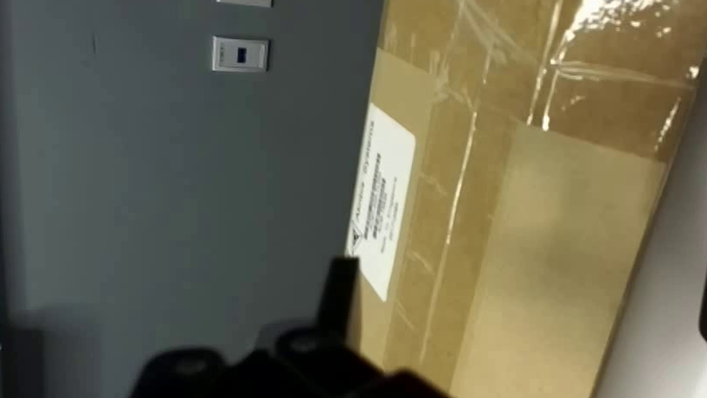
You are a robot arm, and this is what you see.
[request] What distance separates the spot at (339, 176) from the camera? Measure in meters.
[reply] ~1.58 meters
[request] The pale printed label near (381, 202) further away than the spot at (103, 273)?
[reply] No
[request] Estimate the camera's range to the spot at (68, 44). Measure in meters.
[reply] ~1.18 meters
